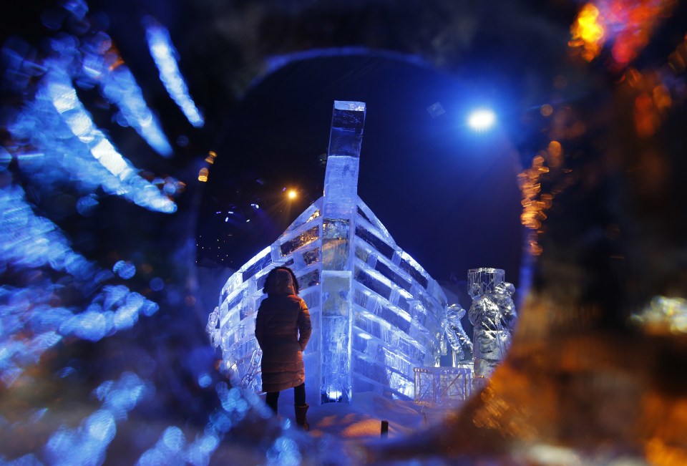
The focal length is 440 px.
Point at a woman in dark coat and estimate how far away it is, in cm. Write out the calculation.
Location: (283, 340)
Opposite edges: (278, 267), (298, 424)
Apparent size = √((298 - 278)² + (424 - 267)²) = 158 px
Physical size ≈ 161.8 cm
Depth = focal length · physical size / apparent size = 440 · 161.8 / 158 = 450.6 cm
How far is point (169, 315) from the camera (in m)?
2.236
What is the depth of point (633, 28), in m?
1.699
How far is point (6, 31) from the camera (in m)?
1.950
